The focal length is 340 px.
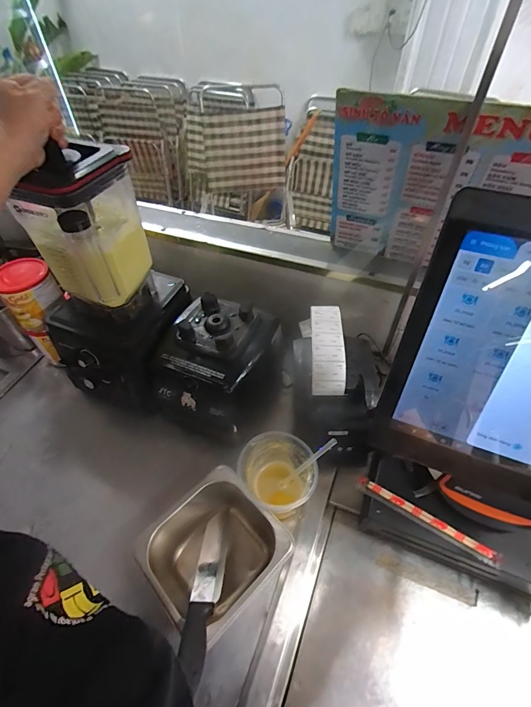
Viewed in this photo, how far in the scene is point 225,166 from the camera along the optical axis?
2062 millimetres

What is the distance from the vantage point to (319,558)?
54.9 centimetres

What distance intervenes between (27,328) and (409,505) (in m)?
0.763

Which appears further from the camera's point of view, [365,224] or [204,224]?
[204,224]

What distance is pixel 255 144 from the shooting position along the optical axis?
201.1 cm

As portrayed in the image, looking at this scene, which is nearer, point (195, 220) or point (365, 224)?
point (365, 224)

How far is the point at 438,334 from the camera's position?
29.9 centimetres

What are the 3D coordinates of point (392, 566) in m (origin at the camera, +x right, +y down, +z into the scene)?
(0.202, 0.337, 0.538)

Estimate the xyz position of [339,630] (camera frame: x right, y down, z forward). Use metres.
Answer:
(0.107, 0.399, 0.488)

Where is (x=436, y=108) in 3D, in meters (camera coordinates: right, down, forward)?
(0.214, -0.306, 0.428)

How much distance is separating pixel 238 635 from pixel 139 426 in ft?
1.312

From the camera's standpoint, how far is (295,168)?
7.626ft

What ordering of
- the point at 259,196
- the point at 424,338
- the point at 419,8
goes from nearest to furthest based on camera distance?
the point at 424,338, the point at 419,8, the point at 259,196

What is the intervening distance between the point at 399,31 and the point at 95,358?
2.133m

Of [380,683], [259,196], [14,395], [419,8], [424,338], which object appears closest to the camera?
[424,338]

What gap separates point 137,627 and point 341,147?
2.079ft

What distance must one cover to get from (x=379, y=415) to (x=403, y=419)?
23 millimetres

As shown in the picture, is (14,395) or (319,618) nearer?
(319,618)

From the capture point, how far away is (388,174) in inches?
21.09

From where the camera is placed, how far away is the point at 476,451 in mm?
324

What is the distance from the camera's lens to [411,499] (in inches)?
19.81

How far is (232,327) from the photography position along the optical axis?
0.601 meters

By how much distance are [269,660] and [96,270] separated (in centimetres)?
59.2
